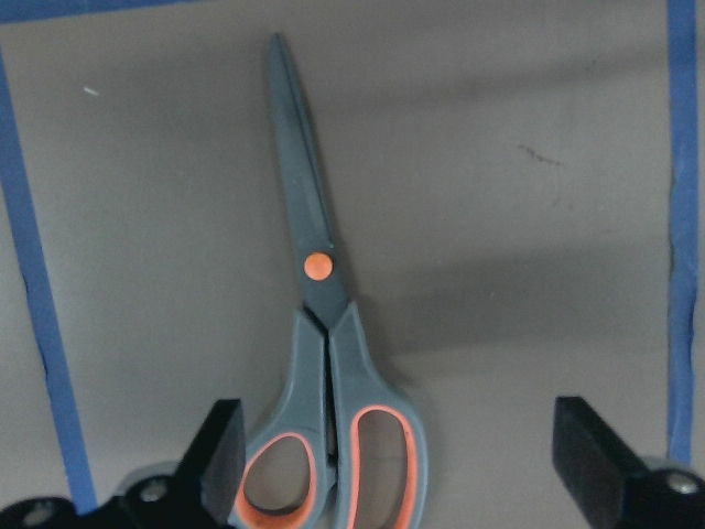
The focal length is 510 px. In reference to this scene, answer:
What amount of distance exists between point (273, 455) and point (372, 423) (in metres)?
0.04

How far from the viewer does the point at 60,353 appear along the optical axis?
0.19 metres

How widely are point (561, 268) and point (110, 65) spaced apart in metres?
0.18

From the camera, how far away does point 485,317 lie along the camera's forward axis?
0.631 ft

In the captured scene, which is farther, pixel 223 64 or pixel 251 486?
pixel 251 486

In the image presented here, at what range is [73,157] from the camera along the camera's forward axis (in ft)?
0.61

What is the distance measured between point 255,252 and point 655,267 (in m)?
0.15

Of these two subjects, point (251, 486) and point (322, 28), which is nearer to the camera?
point (322, 28)

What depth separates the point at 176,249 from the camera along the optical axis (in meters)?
0.19

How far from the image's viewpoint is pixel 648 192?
186 millimetres

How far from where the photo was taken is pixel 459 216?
0.19 m

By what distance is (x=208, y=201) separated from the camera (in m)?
0.19

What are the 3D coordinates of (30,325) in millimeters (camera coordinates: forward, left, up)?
(192, 124, -24)

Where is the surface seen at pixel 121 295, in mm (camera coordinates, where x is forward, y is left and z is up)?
(191, 88, -12)

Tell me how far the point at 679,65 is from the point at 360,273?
136mm

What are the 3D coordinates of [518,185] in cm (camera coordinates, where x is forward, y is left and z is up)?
(18.6, -5.9, 2.8)

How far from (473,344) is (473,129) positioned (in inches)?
3.14

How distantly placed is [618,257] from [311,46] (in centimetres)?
13.6

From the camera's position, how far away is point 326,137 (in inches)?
7.21

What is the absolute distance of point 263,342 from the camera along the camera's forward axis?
7.61 inches
